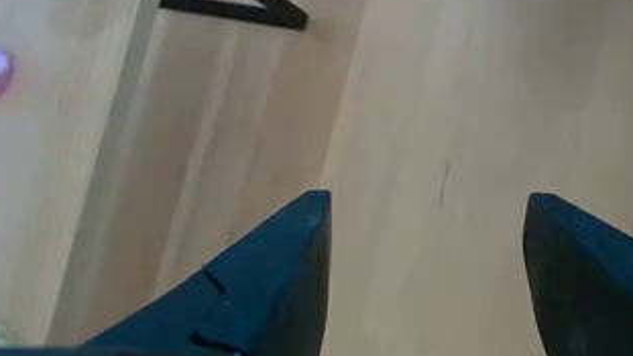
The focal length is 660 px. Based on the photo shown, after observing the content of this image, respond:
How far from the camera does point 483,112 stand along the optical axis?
0.363 m

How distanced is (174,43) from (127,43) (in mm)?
176

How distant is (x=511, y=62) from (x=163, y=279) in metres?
0.256

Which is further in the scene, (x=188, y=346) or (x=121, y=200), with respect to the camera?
(x=121, y=200)

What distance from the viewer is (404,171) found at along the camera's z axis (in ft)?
1.244

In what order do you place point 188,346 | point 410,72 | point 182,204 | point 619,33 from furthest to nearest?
point 182,204 → point 410,72 → point 619,33 → point 188,346

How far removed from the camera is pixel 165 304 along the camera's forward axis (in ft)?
0.239

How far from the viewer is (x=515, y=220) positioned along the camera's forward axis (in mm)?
351

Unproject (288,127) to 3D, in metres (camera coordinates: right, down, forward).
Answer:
(-0.017, -0.032, 0.412)

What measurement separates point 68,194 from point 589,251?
248 millimetres

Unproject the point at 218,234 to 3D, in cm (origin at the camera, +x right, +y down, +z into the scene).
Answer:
(-6.0, 3.5, 42.6)

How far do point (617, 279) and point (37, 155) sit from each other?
27.3 centimetres

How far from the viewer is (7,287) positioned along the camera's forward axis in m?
0.294

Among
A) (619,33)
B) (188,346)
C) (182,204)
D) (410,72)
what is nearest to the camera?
(188,346)

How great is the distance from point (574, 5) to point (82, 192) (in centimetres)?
26.7

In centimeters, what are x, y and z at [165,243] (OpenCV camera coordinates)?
(-9.6, 4.1, 44.1)

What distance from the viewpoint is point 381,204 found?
0.384 metres

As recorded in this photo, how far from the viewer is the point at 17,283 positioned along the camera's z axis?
293mm

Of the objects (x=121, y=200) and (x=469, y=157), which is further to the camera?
(x=121, y=200)

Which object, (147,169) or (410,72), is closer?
(410,72)

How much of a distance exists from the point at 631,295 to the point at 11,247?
28.1cm

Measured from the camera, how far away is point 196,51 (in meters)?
0.445

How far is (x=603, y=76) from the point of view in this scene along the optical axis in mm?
338
